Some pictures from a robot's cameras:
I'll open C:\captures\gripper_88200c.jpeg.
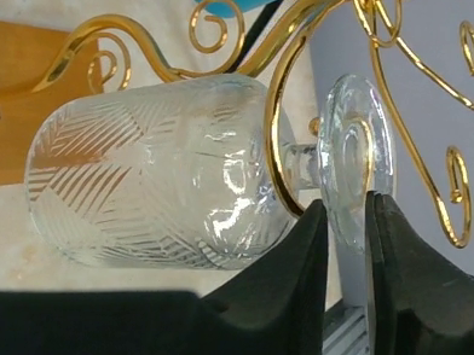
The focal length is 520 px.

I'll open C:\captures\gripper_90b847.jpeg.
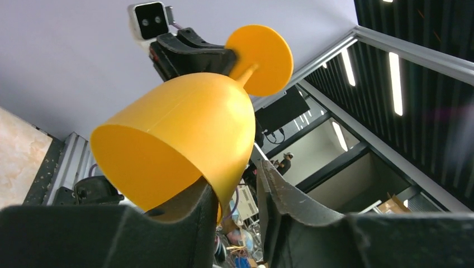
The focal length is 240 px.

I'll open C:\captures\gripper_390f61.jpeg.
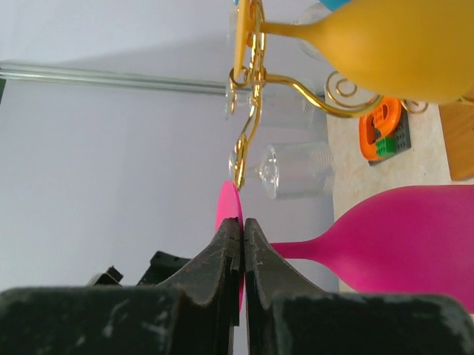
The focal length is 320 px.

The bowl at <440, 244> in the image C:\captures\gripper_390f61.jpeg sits 16.2 centimetres from the camera.
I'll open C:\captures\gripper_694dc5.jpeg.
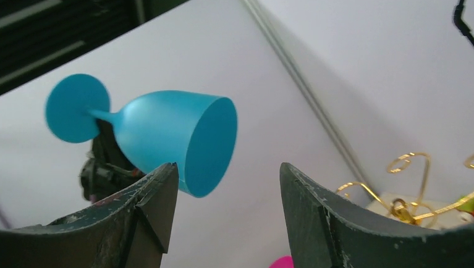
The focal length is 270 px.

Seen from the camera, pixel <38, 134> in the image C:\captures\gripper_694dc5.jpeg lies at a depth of 73.8 centimetres.
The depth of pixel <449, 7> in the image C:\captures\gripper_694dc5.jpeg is 47.3 centimetres.
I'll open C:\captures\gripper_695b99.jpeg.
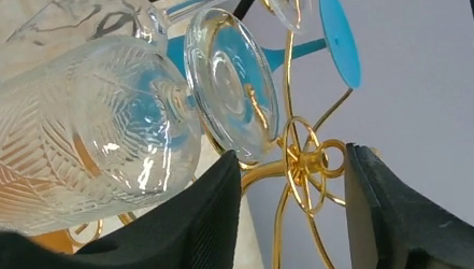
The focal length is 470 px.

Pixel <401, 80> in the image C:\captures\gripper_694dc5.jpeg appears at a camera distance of 63.4 centimetres.
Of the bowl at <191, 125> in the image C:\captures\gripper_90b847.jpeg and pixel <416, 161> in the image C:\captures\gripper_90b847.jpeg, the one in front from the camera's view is the bowl at <191, 125> in the image C:\captures\gripper_90b847.jpeg.
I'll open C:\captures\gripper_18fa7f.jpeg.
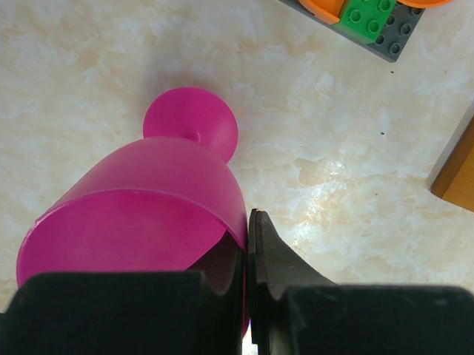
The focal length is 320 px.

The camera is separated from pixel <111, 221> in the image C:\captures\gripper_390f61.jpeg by 84.5 centimetres.
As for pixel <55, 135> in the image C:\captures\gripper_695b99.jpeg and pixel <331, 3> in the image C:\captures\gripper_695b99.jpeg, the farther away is pixel <331, 3> in the image C:\captures\gripper_695b99.jpeg.
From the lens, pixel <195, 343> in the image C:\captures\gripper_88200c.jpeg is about 3.6 centimetres away.
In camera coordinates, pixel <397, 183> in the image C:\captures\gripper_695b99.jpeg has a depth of 10.6 centimetres.
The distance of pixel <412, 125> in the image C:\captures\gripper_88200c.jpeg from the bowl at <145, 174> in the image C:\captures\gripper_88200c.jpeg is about 75.3 centimetres.
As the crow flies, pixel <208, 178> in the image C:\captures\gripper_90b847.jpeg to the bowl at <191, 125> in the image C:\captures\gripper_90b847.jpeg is 2.6 centimetres.
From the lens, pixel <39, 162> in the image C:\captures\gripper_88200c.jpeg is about 17.7 centimetres away.
